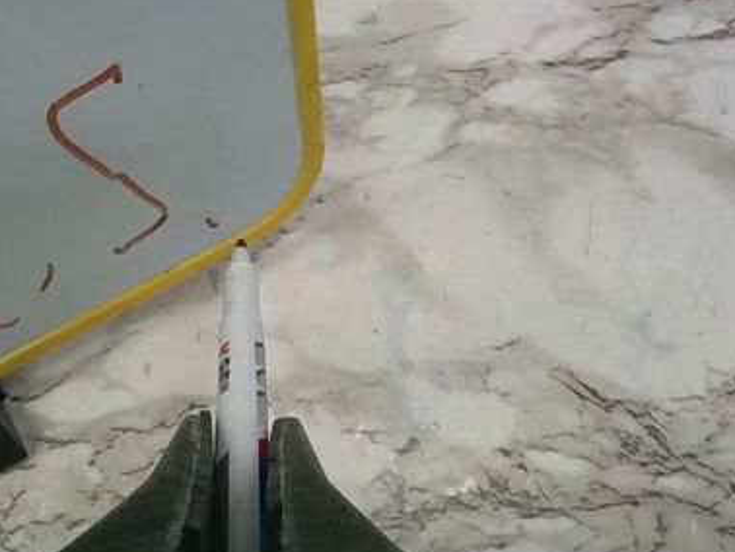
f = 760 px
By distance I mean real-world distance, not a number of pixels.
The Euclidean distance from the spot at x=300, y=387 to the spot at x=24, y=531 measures 88 millimeters.
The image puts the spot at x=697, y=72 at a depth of 279 millimeters.
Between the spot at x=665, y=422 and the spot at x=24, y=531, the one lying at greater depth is the spot at x=665, y=422.
